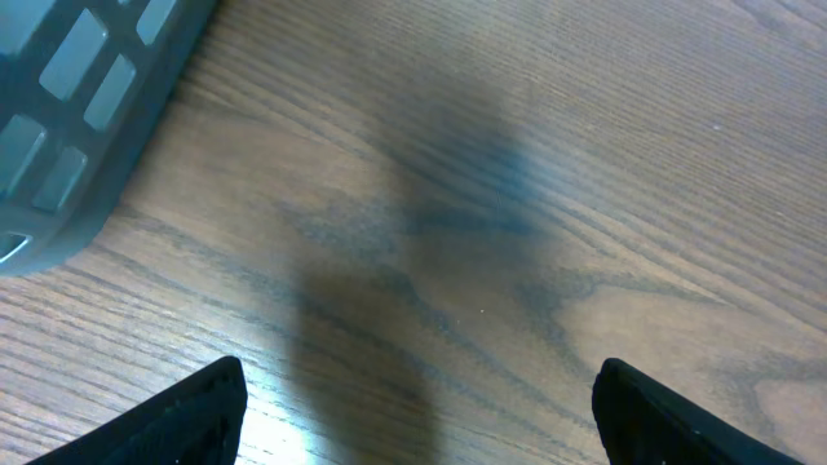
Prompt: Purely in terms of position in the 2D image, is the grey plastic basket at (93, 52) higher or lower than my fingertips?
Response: Higher.

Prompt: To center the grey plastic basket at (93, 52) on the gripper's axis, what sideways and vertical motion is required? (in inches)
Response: 4.0 inches left and 2.6 inches up.

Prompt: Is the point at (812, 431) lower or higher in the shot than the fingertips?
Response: Lower.

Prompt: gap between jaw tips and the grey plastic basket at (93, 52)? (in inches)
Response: 5.5 inches.

